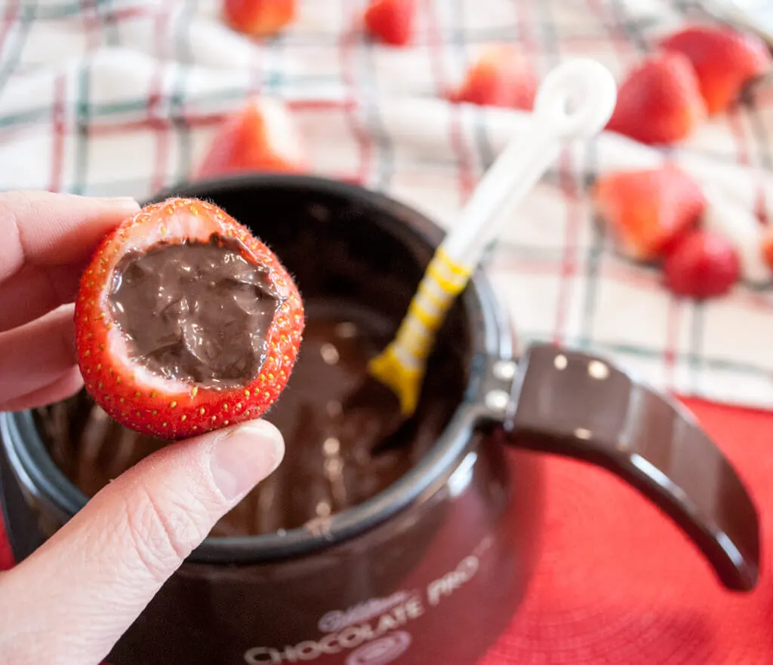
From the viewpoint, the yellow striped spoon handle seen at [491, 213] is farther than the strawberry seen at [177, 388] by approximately 2 inches.
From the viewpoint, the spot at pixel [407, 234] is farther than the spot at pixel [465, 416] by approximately 2 inches.
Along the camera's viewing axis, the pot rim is 10 inches out.
